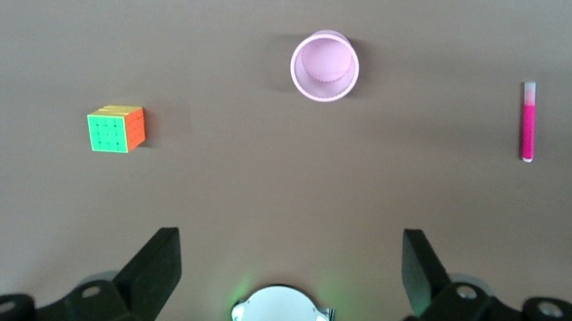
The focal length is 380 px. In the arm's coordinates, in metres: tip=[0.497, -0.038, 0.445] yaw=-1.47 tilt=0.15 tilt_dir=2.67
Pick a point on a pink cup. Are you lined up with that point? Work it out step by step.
Pink cup: at (324, 61)
Going straight down, the gripper lands at: (328, 101)
Error right in the picture ~ -0.010 m
Error up in the picture ~ 0.045 m
Picture right, in the arm's axes = (cos(yaw), sin(yaw)) = (cos(-1.47), sin(-1.47)) = (0.101, -0.995)
Picture up, in the arm's axes = (-sin(yaw), cos(yaw)) = (0.995, 0.101)
Move = error right * picture right + error up * picture up = -0.010 * (0.101, -0.995) + 0.045 * (0.995, 0.101) = (0.044, 0.014) m
Goal = tip + move = (0.497, -0.038) + (0.044, 0.014) = (0.541, -0.024) m
Length of the move = sqrt(0.044**2 + 0.014**2) = 0.046 m
Lined up (within 0.02 m)? 0.046 >= 0.02, so no
